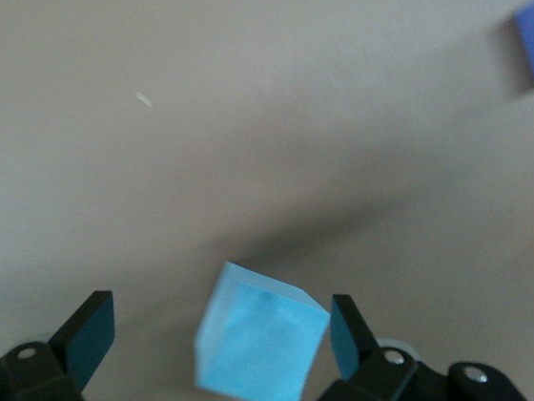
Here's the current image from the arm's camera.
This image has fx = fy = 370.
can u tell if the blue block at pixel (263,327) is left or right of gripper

right

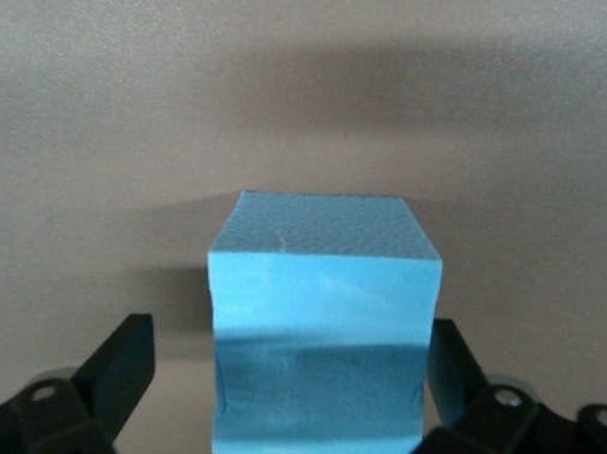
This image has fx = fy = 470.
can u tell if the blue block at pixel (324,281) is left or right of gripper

right

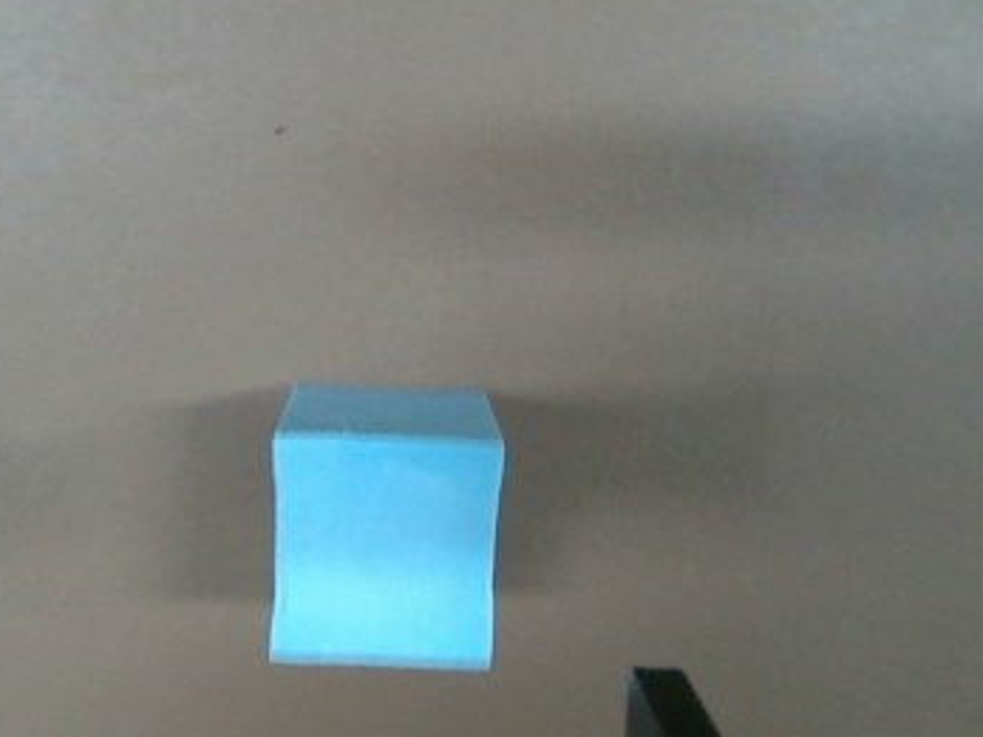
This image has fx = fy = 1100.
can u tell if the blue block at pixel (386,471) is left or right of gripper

right

